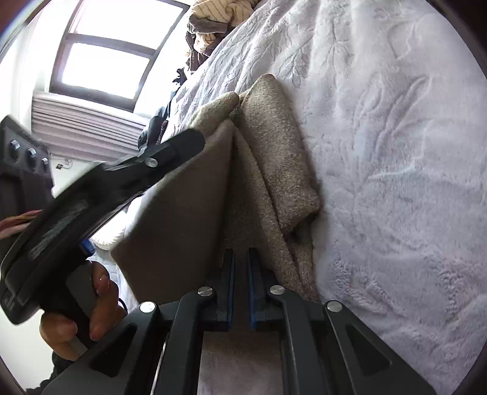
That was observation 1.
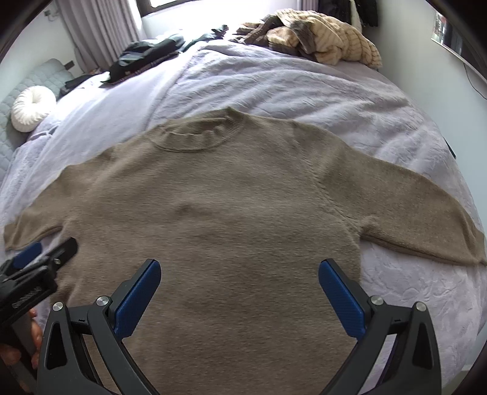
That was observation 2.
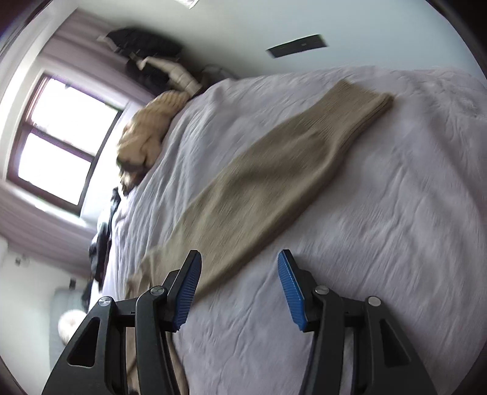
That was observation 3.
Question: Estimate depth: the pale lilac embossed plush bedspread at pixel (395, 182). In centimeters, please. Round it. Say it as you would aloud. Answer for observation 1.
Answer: five centimetres

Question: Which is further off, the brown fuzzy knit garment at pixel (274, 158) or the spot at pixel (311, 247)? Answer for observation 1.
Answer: the brown fuzzy knit garment at pixel (274, 158)

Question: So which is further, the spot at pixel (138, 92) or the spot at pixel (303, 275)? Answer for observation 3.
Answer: the spot at pixel (138, 92)

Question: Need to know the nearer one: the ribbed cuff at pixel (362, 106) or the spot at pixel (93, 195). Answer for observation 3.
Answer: the ribbed cuff at pixel (362, 106)

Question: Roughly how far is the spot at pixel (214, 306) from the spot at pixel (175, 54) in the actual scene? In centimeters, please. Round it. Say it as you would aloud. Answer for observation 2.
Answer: eighty-three centimetres

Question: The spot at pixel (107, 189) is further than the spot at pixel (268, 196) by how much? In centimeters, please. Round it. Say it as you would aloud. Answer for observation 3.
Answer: one hundred forty-three centimetres

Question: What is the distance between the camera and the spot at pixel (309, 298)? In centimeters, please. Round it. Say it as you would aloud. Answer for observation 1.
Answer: eight centimetres

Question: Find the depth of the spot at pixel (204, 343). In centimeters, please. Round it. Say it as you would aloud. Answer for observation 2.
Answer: thirteen centimetres

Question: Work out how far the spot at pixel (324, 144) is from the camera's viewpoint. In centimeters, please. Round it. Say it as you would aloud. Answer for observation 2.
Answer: twenty-three centimetres

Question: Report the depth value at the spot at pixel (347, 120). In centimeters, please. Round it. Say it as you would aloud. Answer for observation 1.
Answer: eight centimetres

